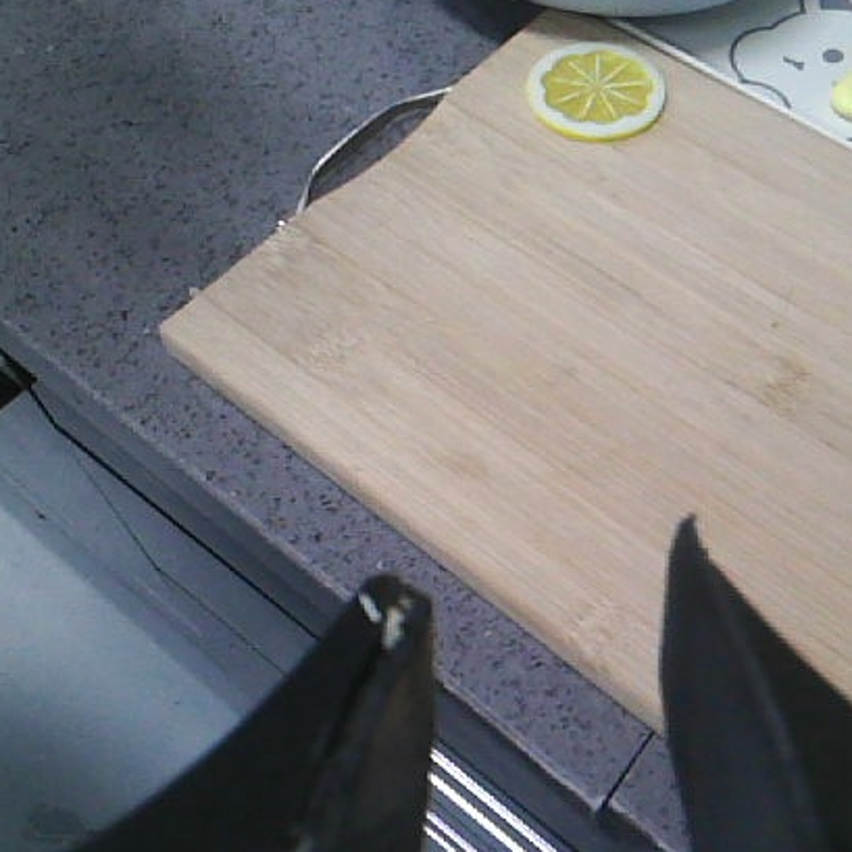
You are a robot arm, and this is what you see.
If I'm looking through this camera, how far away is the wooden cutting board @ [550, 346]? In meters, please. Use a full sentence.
The range from the camera to the wooden cutting board @ [550, 346] is 0.36m.
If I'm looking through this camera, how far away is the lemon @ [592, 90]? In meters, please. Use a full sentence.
The range from the camera to the lemon @ [592, 90] is 0.43m.
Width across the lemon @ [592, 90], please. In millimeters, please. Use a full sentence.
The width of the lemon @ [592, 90] is 59mm.
